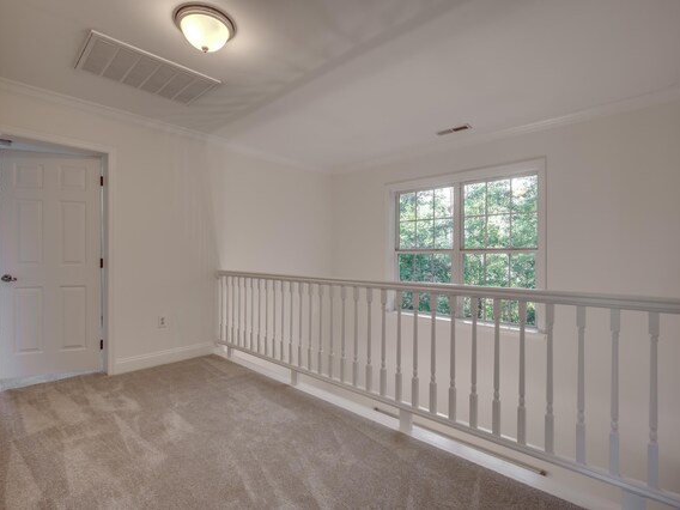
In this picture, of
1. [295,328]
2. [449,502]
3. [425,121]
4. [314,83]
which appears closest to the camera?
[449,502]

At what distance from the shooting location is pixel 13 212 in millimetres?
2747

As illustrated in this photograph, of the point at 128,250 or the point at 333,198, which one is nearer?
the point at 128,250

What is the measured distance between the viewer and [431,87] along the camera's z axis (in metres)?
2.71

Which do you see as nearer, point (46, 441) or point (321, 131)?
point (46, 441)

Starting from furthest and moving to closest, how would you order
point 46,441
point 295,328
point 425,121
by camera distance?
point 295,328 > point 425,121 > point 46,441

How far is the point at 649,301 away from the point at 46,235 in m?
4.01

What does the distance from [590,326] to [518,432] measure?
1.83 meters

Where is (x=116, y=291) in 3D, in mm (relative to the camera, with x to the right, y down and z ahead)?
(-1992, 325, 3039)

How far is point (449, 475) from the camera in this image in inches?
69.2

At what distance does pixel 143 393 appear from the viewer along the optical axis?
2.63 metres

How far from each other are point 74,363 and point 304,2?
3328mm

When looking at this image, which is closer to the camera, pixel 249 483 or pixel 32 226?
pixel 249 483

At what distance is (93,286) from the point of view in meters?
3.07

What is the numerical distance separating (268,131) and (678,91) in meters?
3.37

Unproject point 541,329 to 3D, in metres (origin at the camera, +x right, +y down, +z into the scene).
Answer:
(1.85, 0.69, 3.35)

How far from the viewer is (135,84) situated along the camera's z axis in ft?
8.40

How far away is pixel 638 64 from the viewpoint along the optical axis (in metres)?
2.44

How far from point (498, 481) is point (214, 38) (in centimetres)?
270

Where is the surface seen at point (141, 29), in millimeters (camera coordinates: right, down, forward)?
(-1135, -1288, 1958)

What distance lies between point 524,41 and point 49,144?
351 cm

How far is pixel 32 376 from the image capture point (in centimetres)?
285

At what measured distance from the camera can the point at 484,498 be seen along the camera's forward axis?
5.28ft
